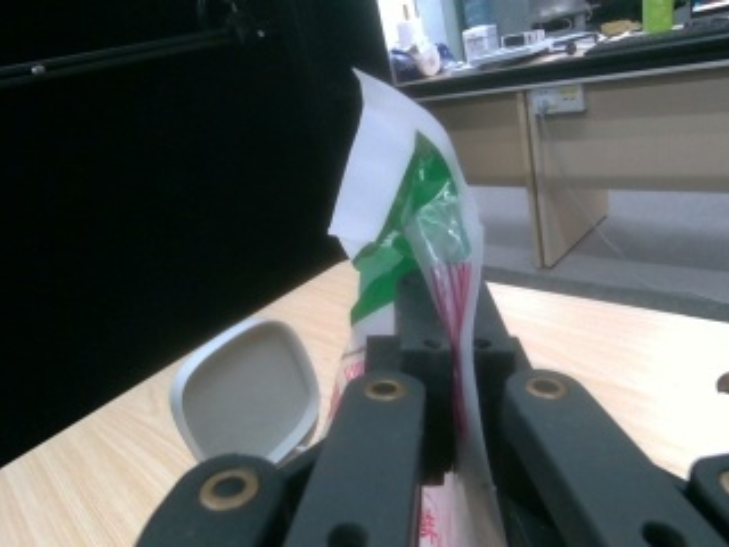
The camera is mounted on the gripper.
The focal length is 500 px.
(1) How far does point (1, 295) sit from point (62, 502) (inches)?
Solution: around 28.1 inches
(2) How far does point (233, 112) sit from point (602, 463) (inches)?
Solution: around 52.8 inches
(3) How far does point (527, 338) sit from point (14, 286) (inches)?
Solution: around 38.9 inches
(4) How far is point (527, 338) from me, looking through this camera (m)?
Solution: around 0.478 metres
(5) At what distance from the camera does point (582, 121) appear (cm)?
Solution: around 158.4 centimetres
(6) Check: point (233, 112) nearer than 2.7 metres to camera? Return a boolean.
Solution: true
